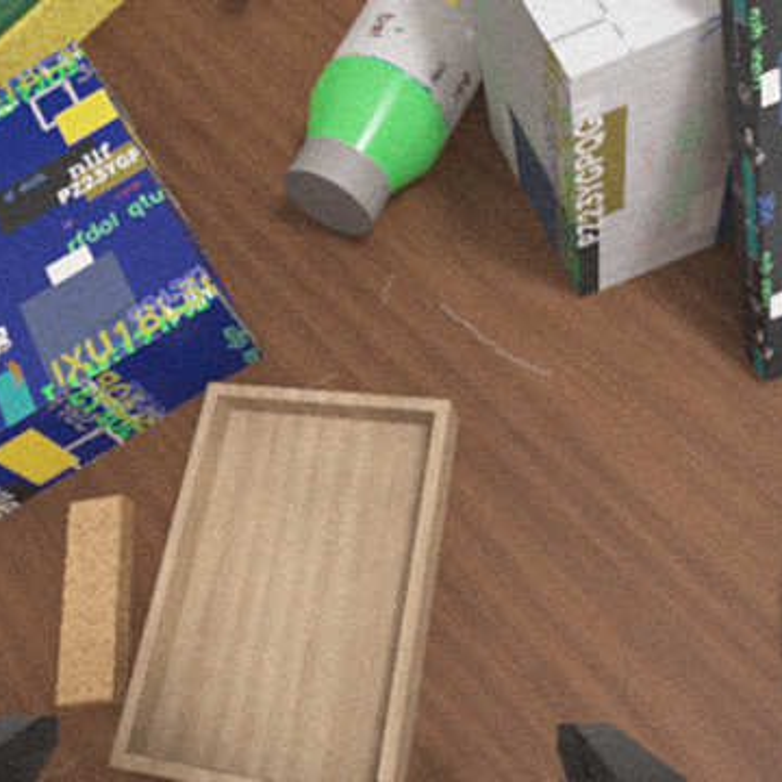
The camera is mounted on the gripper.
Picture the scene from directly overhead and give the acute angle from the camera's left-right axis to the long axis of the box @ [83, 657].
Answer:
85°
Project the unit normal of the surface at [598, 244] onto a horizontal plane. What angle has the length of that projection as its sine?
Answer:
90°
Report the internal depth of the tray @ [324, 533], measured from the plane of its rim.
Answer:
0.01 m
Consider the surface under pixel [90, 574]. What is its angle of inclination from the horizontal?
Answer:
0°
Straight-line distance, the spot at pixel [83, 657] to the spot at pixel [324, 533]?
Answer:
0.07 m
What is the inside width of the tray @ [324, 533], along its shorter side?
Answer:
0.06 m
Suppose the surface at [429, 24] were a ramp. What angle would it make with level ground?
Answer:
28°
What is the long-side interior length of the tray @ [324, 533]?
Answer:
0.10 m
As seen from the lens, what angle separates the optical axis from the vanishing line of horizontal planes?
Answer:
63°
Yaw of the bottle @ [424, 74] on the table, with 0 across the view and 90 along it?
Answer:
62°
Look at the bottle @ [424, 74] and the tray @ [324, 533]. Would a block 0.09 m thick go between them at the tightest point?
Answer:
no
